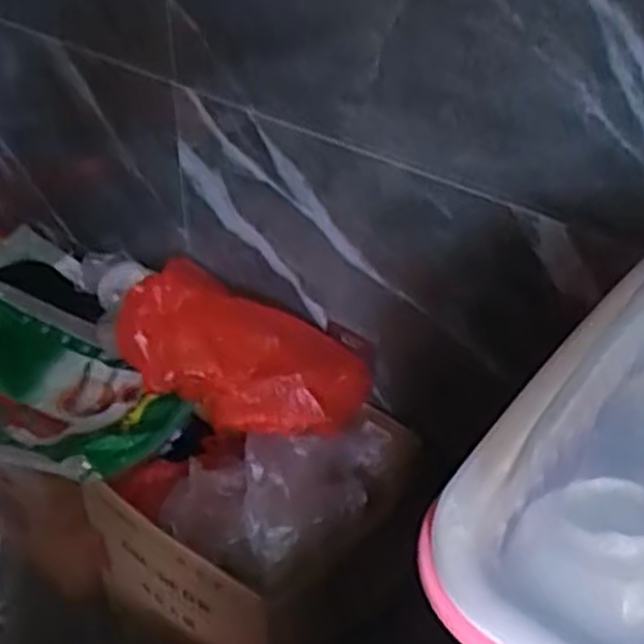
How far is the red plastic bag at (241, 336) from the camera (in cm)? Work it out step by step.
Opposite edges: (121, 301), (349, 422)
Real size: about 37.3 cm
Apparent size = sqrt((349 - 121)^2 + (422 - 301)^2) = 258 px
Focal length: about 820 px
Depth = focal length * real size / apparent size = 820 * 37.3 / 258 = 118.6 cm
